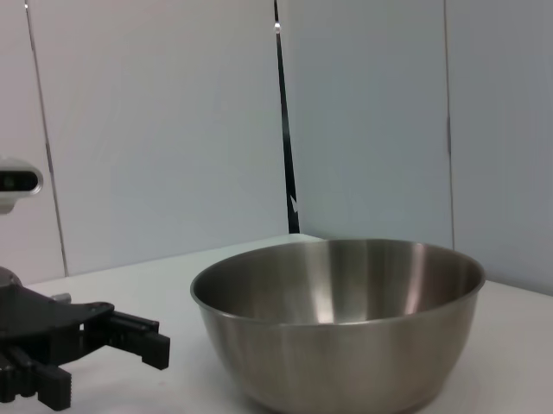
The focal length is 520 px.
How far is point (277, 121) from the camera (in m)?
0.99
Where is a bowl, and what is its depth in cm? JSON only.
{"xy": [373, 348], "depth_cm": 31.8}
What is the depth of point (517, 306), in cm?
55.7
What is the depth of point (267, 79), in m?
0.96
